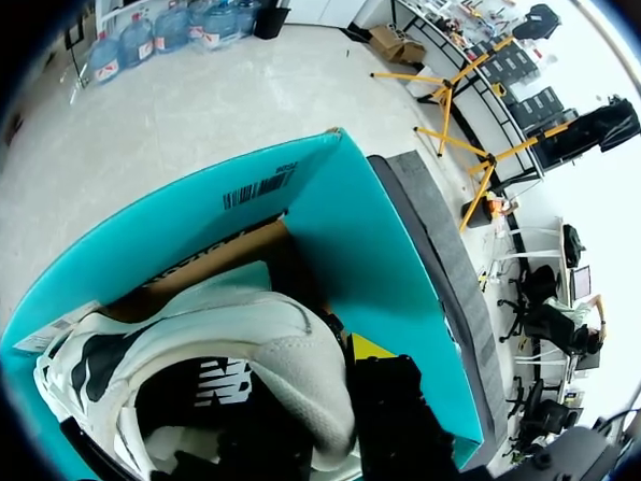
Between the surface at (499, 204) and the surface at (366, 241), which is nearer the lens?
The surface at (366, 241) is in front.
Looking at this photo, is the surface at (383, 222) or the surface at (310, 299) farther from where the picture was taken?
The surface at (310, 299).
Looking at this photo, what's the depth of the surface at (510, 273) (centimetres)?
About 174.6 cm.
